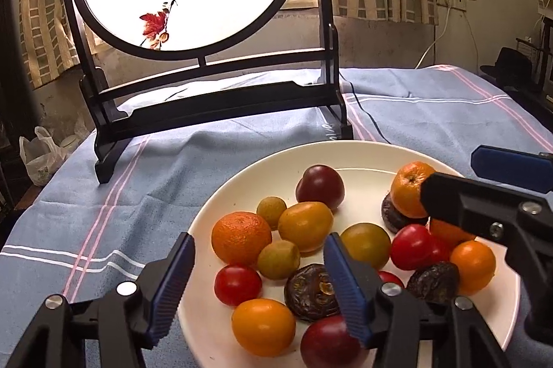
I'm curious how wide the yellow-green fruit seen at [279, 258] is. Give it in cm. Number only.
2.8

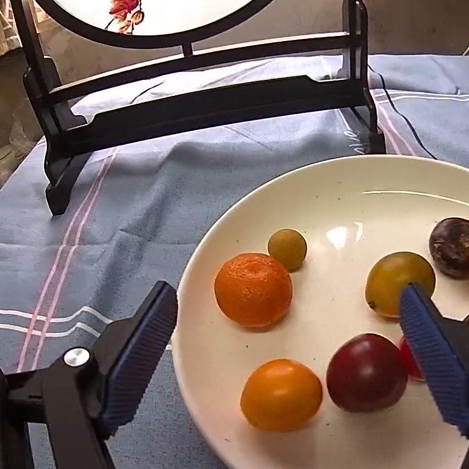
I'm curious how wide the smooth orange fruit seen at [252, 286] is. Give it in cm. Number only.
4.3

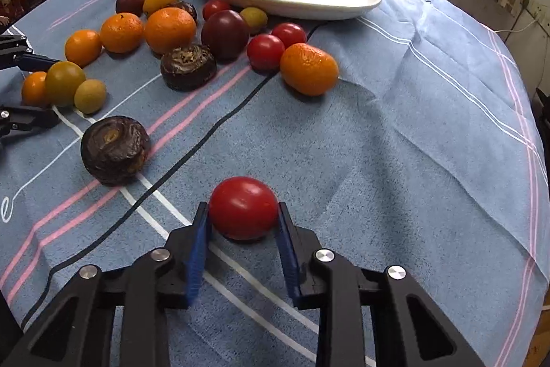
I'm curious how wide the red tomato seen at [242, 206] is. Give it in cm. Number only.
3.2

